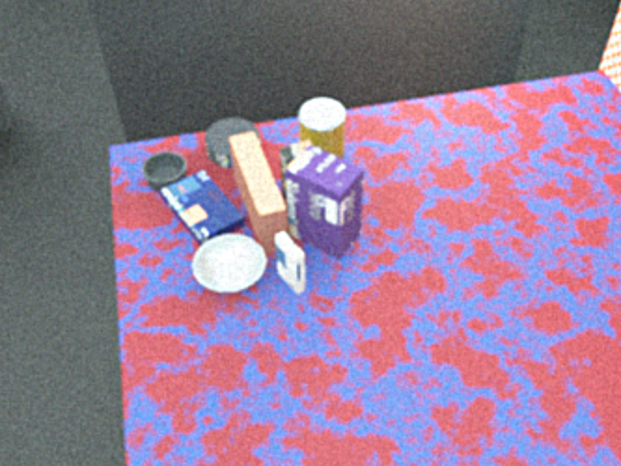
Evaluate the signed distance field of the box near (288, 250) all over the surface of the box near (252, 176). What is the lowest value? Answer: 3.3 cm
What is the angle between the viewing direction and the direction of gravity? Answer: 41°
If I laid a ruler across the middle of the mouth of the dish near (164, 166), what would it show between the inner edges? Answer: 6.0 cm
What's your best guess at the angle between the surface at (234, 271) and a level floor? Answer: 1°
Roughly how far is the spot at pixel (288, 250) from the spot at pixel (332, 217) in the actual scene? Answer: 7.6 cm
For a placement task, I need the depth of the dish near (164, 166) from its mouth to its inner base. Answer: 2.5 cm
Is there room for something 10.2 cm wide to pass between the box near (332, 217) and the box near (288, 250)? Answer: no
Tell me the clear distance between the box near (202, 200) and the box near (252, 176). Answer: 0.9 cm
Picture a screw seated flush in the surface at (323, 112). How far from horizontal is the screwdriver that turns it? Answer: 90°
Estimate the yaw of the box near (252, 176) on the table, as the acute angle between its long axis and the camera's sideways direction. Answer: 72°
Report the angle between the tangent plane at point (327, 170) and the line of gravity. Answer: 90°
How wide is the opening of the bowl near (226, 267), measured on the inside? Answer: 9.2 cm
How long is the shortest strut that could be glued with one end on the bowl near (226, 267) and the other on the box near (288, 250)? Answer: 1.6 cm
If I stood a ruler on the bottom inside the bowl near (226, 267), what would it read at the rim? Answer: 2.5 cm
